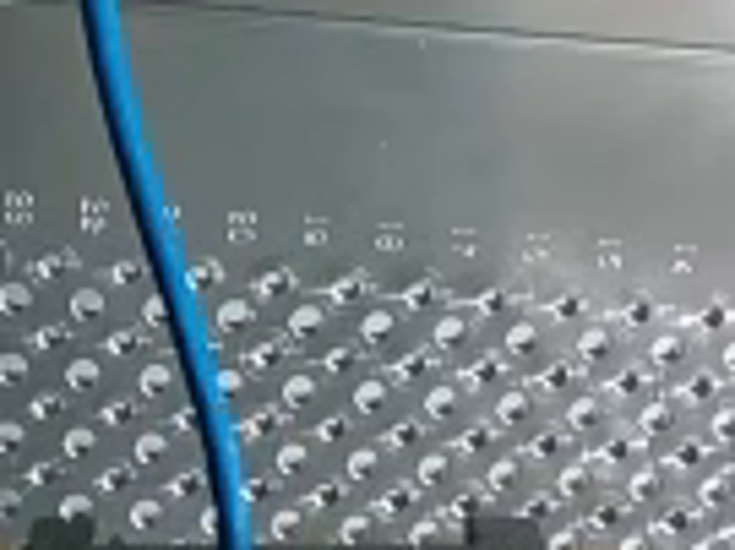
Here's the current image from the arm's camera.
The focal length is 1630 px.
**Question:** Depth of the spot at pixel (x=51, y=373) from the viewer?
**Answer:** ~44.6 centimeters

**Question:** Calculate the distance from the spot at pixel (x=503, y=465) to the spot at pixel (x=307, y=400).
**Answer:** ~5.9 centimeters

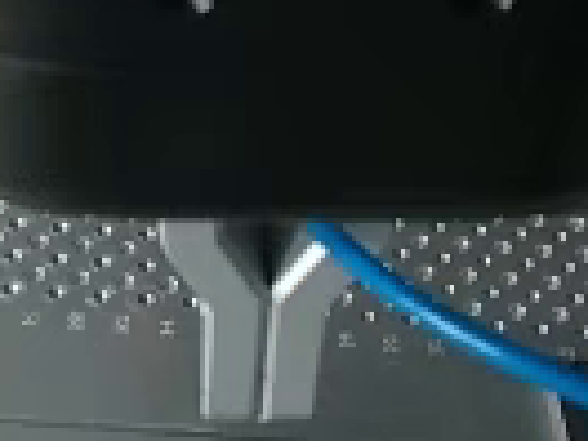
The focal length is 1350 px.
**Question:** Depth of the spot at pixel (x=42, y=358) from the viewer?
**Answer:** ~56.0 centimeters

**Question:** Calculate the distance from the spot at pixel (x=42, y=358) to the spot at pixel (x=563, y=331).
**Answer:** ~23.7 centimeters

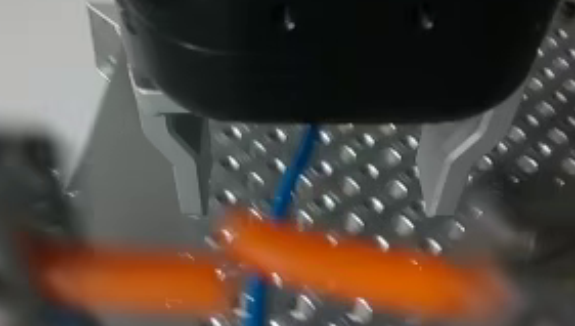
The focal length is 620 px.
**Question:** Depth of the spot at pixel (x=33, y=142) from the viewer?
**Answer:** ~27.0 centimeters

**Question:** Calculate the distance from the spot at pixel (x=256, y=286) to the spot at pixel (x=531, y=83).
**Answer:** ~19.0 centimeters

